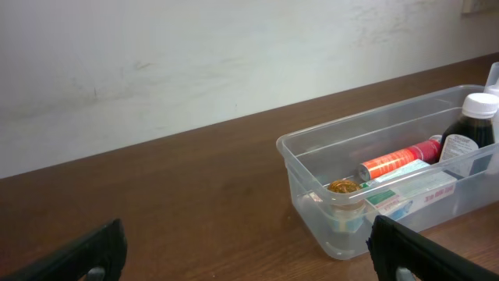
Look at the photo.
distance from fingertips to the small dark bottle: 35 centimeters.
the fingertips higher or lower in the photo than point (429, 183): Lower.
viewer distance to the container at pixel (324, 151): 36 centimeters.
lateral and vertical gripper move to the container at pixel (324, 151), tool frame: 11 centimeters right, 10 centimeters down.
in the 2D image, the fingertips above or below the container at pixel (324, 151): Below.
